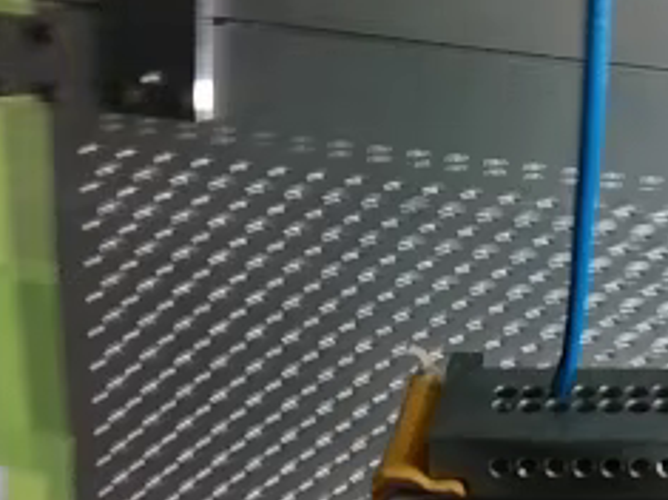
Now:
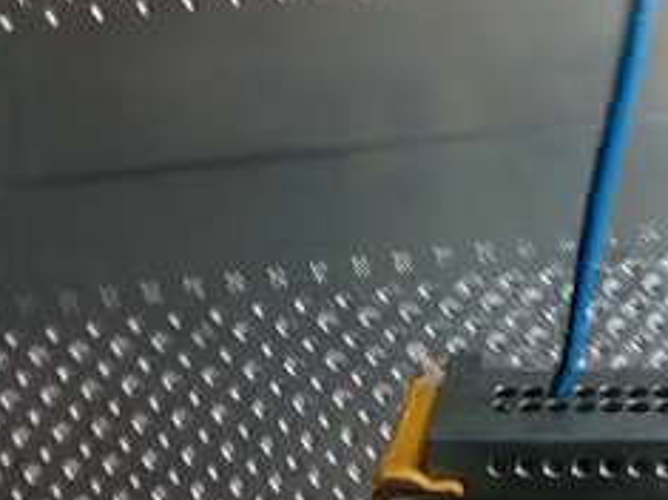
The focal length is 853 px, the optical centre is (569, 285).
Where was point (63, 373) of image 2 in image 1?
[276, 210]
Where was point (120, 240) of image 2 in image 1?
[361, 100]
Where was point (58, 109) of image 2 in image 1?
out of view
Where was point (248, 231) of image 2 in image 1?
[478, 119]
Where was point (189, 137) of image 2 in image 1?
[449, 19]
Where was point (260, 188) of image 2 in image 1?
[500, 81]
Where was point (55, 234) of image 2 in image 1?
[304, 81]
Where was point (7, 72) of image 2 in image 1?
out of view
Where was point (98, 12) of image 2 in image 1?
out of view
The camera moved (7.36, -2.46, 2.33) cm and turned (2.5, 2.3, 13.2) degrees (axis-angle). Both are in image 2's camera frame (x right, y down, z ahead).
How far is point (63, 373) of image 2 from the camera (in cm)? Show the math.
In image 1: (276, 210)
Lens distortion: small
Corrected for the turn = (276, 210) rotated by (-2.5, -2.3, -13.2) degrees = (233, 320)
Disparity in x = 233 - 63 = 170 px
Pixels from centre = 233 - 569 = -336 px
Depth = (focal length · move right - pixels from centre · move ahead) / disparity = (853 · 7.36 - (-336) · 2.33) / 170 = (6278.08 - (-782.88)) / 170 = 7060.96 / 170 = 41.5 cm
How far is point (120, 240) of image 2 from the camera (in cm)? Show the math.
In image 1: (361, 100)
Lens distortion: small
Corrected for the turn = (361, 100) rotated by (-2.5, -2.3, -13.2) degrees = (293, 193)
Disparity in x = 293 - 120 = 173 px
Pixels from centre = 293 - 569 = -276 px
Depth = (focal length · move right - pixels from centre · move ahead) / disparity = (853 · 7.36 - (-276) · 2.33) / 173 = (6278.08 - (-643.08)) / 173 = 6921.16 / 173 = 40.0 cm
